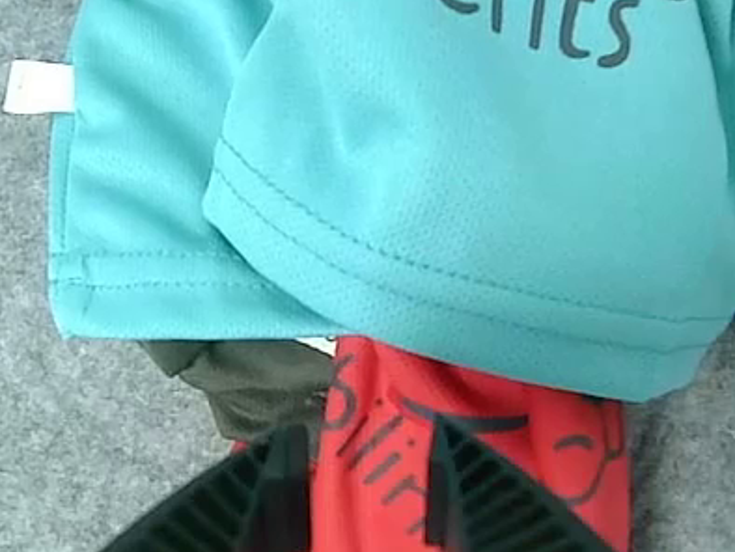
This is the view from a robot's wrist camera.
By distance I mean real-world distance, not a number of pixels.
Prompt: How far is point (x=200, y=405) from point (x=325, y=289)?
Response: 11 cm

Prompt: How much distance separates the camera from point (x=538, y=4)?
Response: 15 cm

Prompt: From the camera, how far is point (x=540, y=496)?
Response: 11 cm

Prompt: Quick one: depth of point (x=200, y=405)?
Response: 25 cm

